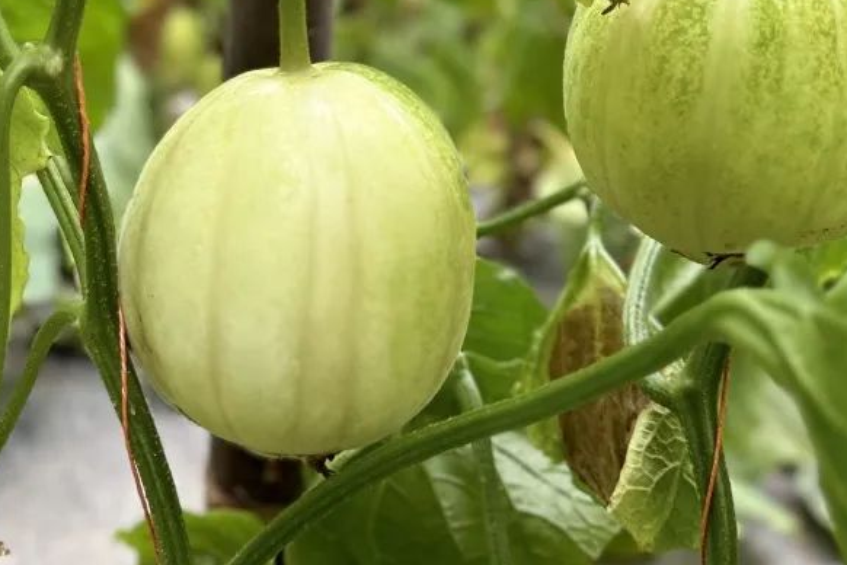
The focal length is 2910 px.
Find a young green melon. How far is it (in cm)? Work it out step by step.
Location: (303, 261)
Endpoints: (265, 455), (339, 64)
Span in pixels = √((339 − 265)² + (455 − 64)²) = 398 px
Actual span ≈ 8.5 cm
Distance from the camera = focal length × actual span ÷ span in pixels = 2910 × 8.5 ÷ 398 = 62.1 cm
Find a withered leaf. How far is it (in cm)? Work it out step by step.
Location: (582, 347)
Endpoints: (587, 245), (604, 504)
Span in pixels = √((604 − 587)² + (504 − 245)²) = 260 px
Actual span ≈ 7.1 cm
Distance from the camera = focal length × actual span ÷ span in pixels = 2910 × 7.1 ÷ 260 = 79.5 cm
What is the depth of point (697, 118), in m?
0.638
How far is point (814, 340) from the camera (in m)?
0.522
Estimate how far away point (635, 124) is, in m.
0.649
